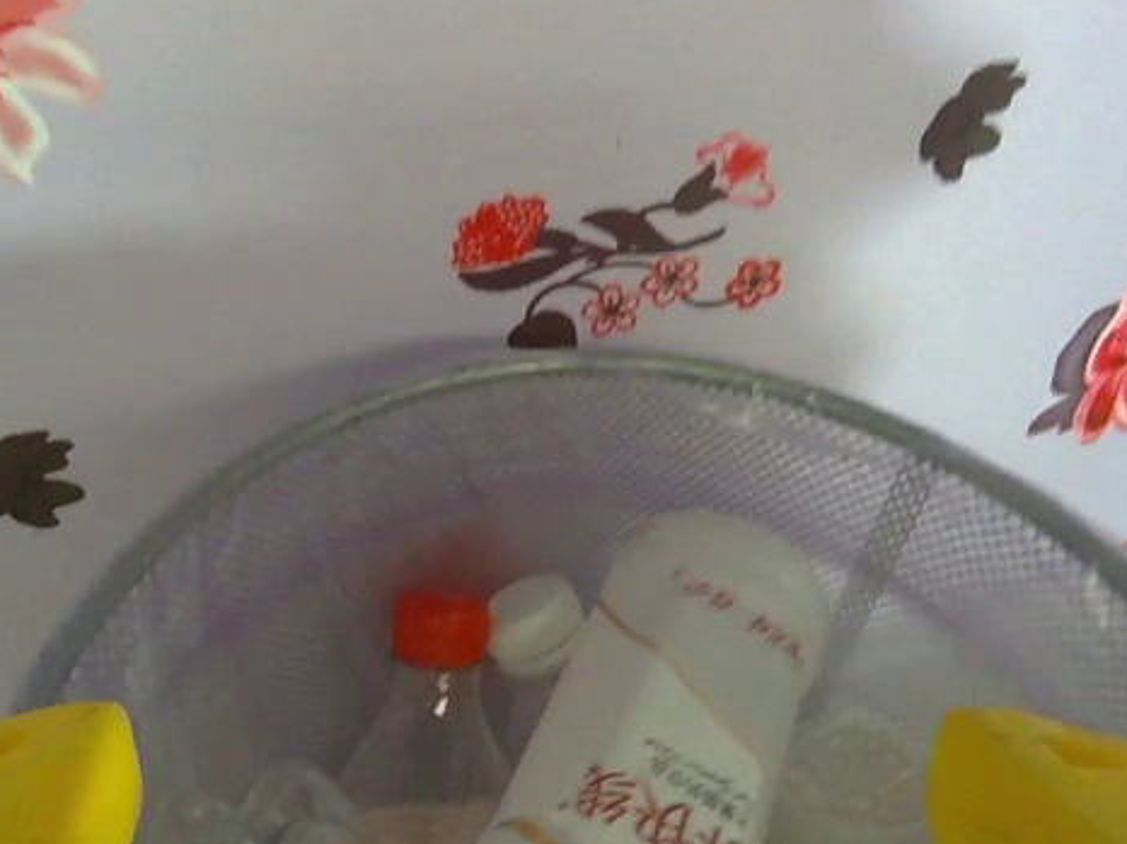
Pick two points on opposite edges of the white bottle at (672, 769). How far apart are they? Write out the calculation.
Actual size ≈ 6.0 cm
Edges: (536, 732), (772, 796)
Size in the image = √((772 − 536)² + (796 − 732)²) = 245 px
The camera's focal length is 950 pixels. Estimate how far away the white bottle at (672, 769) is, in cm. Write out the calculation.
Distance from the camera = focal length × actual size / size in the image = 950 × 6.0 / 245 = 23.3 cm
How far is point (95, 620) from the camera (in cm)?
19.6
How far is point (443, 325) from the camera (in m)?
0.312
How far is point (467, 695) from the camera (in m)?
0.306
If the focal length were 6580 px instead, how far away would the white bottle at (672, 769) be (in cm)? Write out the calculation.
Distance from the camera = focal length × actual size / size in the image = 6580 × 6.0 / 245 = 161.1 cm
